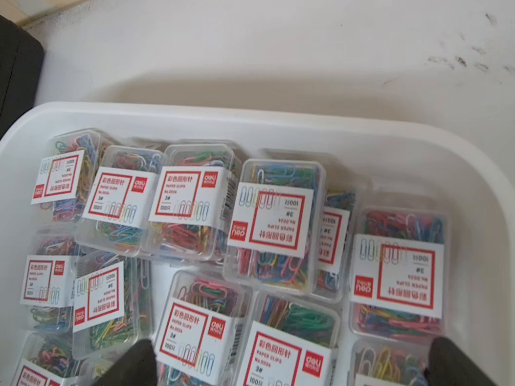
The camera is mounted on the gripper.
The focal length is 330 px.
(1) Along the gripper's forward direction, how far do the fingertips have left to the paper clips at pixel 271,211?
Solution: 11.0 centimetres
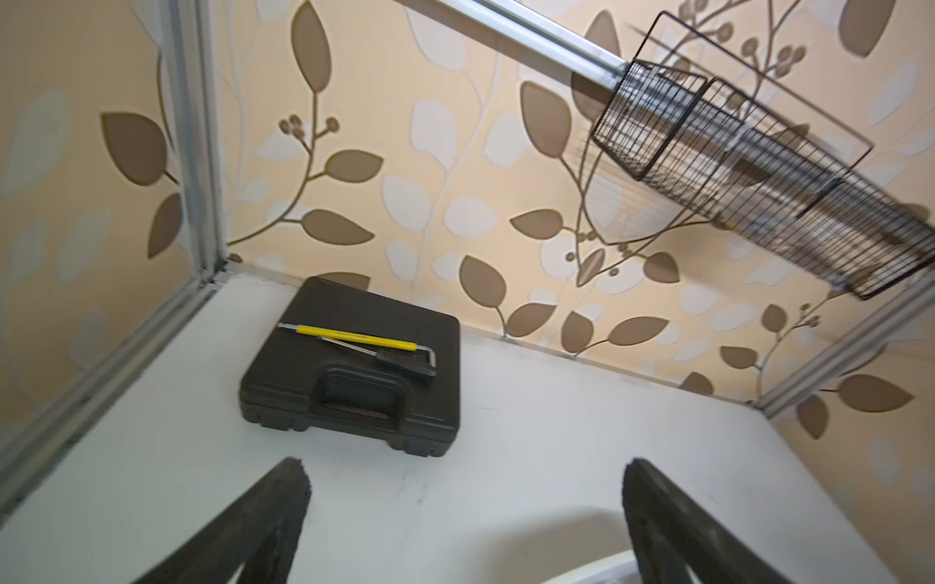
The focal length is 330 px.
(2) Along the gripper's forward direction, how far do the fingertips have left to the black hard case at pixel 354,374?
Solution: 22.9 centimetres
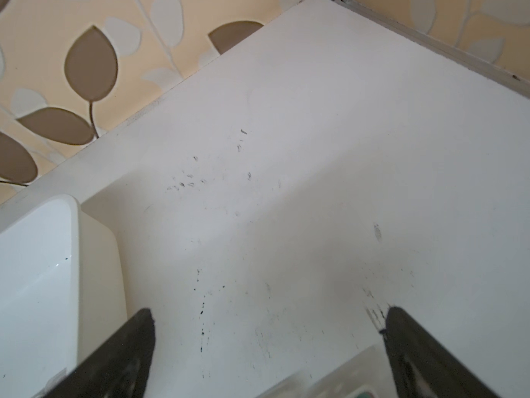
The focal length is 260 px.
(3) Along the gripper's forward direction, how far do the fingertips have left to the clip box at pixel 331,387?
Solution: 3.2 centimetres
